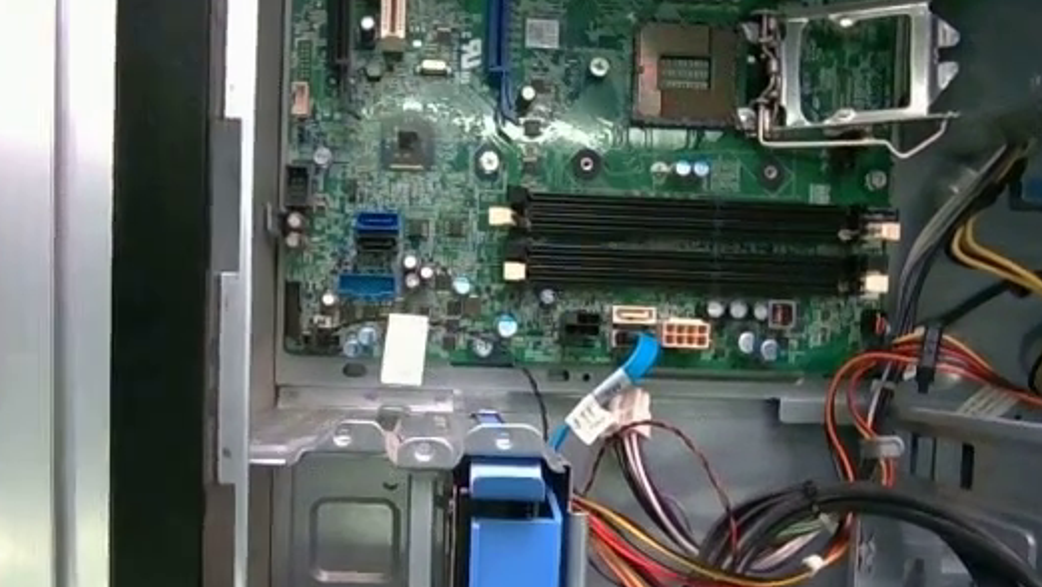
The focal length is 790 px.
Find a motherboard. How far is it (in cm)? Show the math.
Position in the image: (529, 164)
Edge pixels: (286, 113), (846, 131)
Apparent size = sqrt((846 - 286)^2 + (131 - 113)^2) = 560 px
True size: about 22.2 cm
Depth = focal length * true size / apparent size = 790 * 22.2 / 560 = 31.3 cm
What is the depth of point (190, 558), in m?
0.161
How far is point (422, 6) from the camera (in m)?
0.311
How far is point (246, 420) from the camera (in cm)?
16.8
